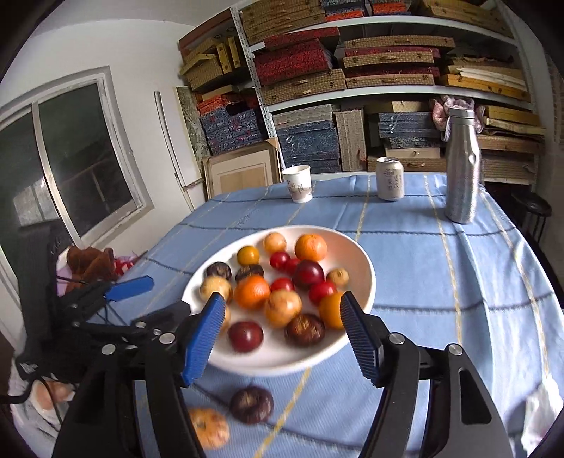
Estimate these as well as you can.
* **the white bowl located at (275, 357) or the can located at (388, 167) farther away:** the can
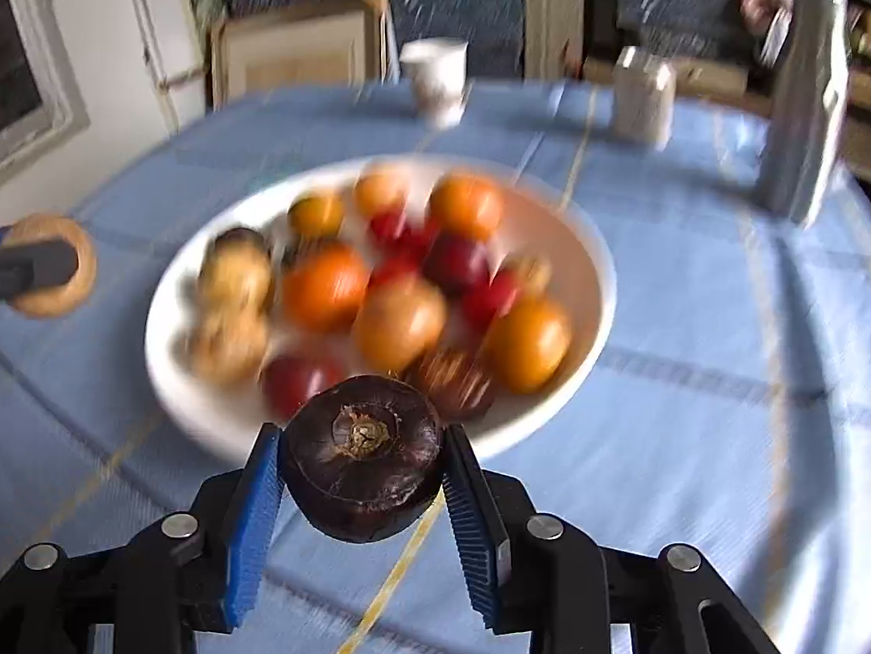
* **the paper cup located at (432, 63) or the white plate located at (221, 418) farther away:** the paper cup
